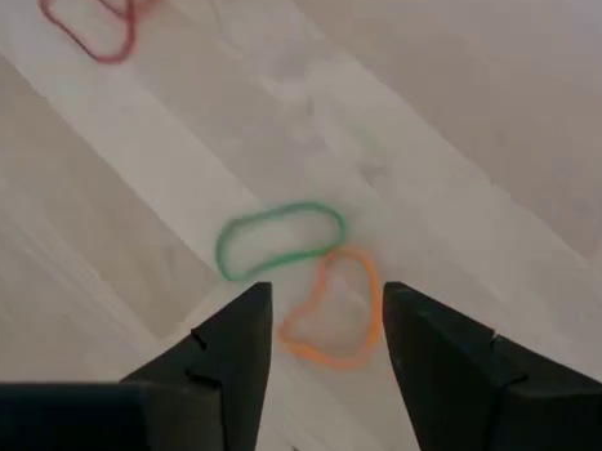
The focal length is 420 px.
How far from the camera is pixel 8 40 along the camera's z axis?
250 mm

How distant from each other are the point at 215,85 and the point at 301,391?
0.177 metres

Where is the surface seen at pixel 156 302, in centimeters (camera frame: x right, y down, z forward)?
(-8.1, 4.3, 22.9)

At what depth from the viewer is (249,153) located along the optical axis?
235mm

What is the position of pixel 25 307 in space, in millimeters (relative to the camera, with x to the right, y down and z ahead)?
(-159, 47, 233)

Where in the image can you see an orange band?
[331,312]

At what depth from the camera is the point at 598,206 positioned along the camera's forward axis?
22.2cm

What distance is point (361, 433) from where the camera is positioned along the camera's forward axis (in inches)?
8.54

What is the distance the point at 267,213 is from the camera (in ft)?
0.758

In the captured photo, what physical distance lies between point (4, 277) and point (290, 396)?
7.02 inches

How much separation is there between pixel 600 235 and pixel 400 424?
14.3 centimetres

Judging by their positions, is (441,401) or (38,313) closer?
(441,401)

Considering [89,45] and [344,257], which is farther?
[89,45]

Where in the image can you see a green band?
(280, 240)

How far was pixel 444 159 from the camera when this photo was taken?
0.229 metres

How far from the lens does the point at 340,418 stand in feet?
0.716

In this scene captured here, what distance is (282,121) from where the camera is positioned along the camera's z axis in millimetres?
236

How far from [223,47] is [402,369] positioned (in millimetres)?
213

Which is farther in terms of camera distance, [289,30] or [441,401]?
[289,30]
